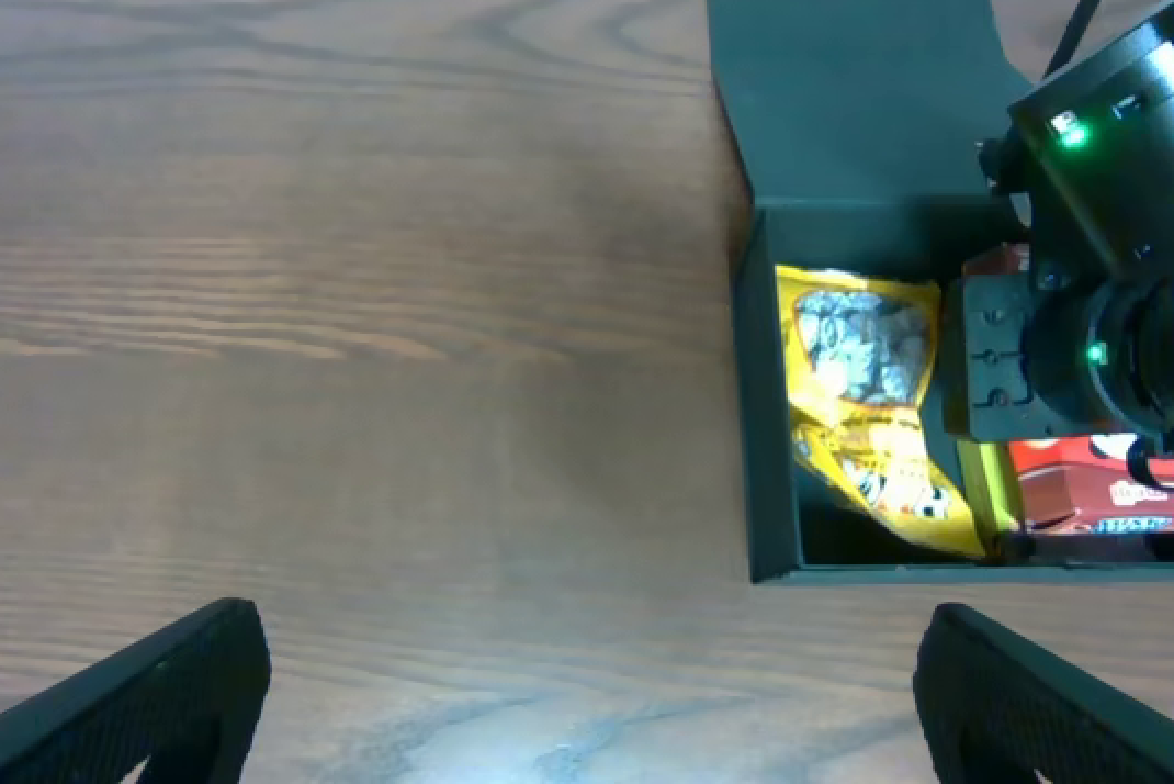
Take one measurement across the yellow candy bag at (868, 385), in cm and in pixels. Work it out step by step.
Actual size ~ 14.2 cm
Opposite edges: (849, 276), (895, 533)
Apparent size = sqrt((895 - 849)**2 + (533 - 276)**2) = 261 px
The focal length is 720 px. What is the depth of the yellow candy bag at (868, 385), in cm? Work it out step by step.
Distance = focal length * actual size / apparent size = 720 * 14.2 / 261 = 39.2 cm
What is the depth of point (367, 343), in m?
0.423
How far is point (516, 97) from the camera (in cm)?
47.9
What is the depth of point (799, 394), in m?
0.375
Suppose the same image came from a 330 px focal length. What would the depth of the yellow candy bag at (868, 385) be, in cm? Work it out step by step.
Distance = focal length * actual size / apparent size = 330 * 14.2 / 261 = 18.0 cm
